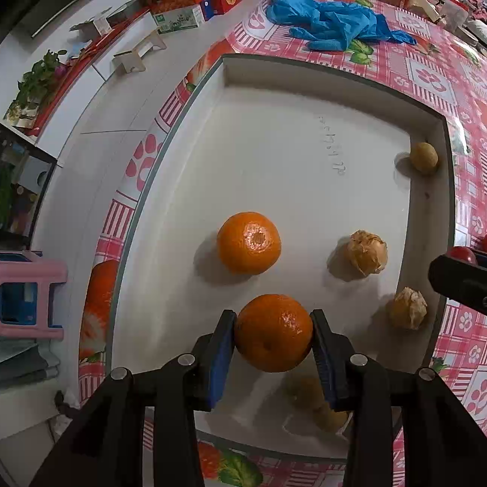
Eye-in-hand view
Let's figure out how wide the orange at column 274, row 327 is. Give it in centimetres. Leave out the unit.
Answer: 3.7
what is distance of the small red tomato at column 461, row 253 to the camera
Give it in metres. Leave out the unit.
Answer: 0.090
